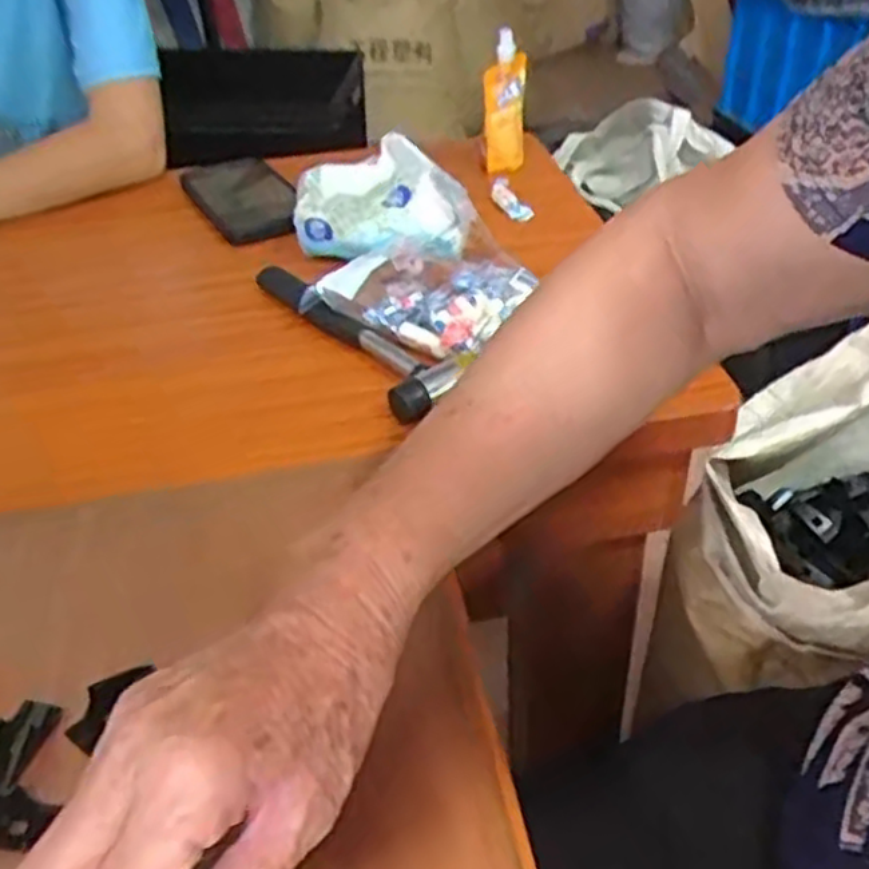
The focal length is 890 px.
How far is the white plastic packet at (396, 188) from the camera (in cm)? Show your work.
Edges: (293, 212), (476, 212)
Actual size ≈ 14.2 cm
Apparent size = 476 - 293 = 183 px
Distance from the camera = focal length × actual size / apparent size = 890 × 14.2 / 183 = 69.1 cm
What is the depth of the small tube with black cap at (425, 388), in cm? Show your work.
Edges: (391, 413), (475, 355)
Actual size ≈ 6.1 cm
Apparent size = √((475 - 391)² + (413 - 355)²) = 102 px
Distance from the camera = focal length × actual size / apparent size = 890 × 6.1 / 102 = 53.2 cm
